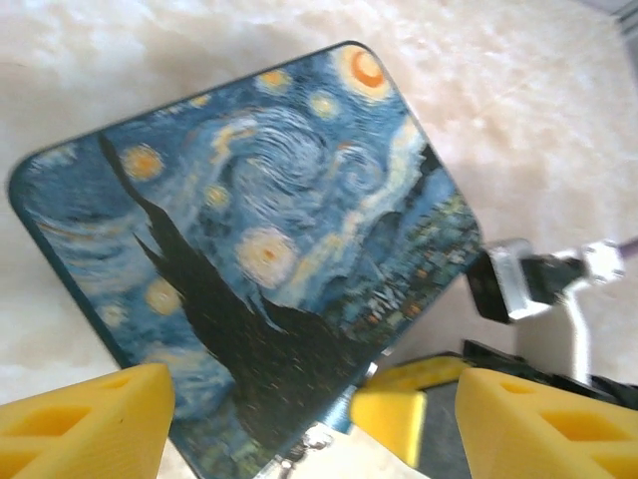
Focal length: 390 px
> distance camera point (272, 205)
It's roughly 155 mm from the lens.
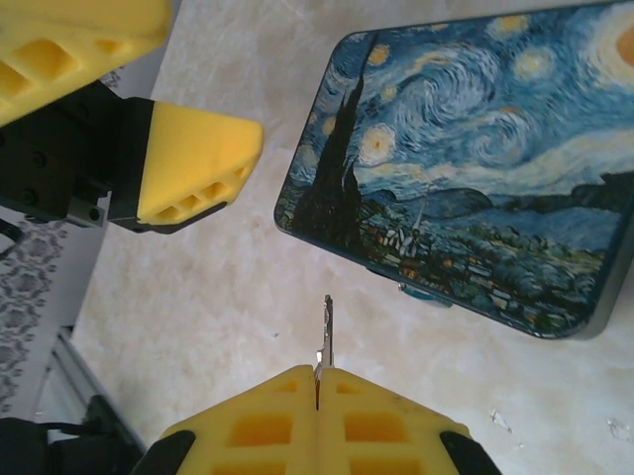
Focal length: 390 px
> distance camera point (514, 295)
It's roughly 145 mm from the lens.
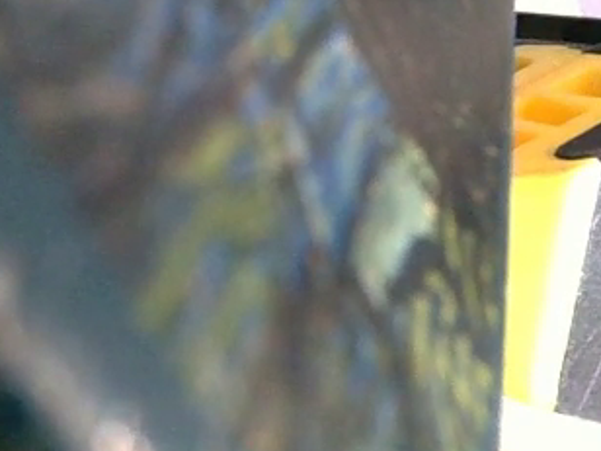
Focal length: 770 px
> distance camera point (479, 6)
It's roughly 85 mm from the lens.
